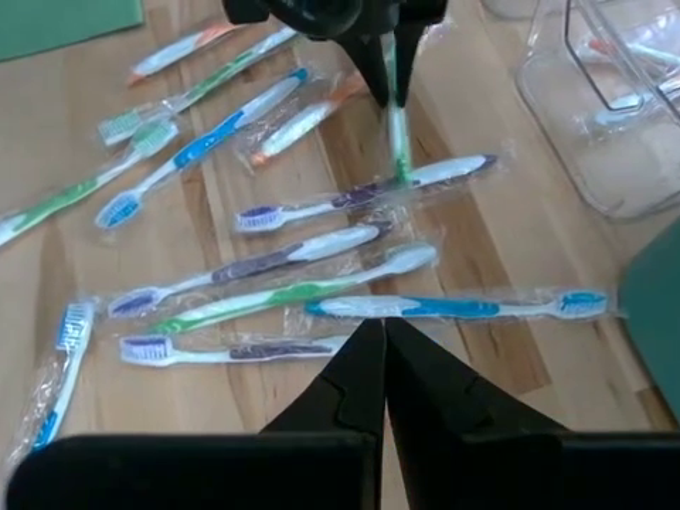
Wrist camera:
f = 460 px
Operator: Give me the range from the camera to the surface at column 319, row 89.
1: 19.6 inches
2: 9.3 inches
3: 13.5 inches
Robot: 3
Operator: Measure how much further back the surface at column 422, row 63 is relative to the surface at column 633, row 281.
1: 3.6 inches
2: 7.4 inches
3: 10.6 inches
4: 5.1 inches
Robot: 1
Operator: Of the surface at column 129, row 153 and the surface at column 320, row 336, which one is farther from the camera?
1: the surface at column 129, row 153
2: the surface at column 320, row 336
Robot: 1
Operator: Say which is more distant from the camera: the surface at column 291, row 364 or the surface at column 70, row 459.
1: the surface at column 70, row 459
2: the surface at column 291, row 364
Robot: 2
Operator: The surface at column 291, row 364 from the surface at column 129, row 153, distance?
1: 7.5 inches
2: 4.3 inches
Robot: 1
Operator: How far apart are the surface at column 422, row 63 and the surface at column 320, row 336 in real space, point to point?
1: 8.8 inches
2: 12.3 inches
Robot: 1
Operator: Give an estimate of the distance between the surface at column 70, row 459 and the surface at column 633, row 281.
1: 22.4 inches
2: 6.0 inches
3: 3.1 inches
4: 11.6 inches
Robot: 4
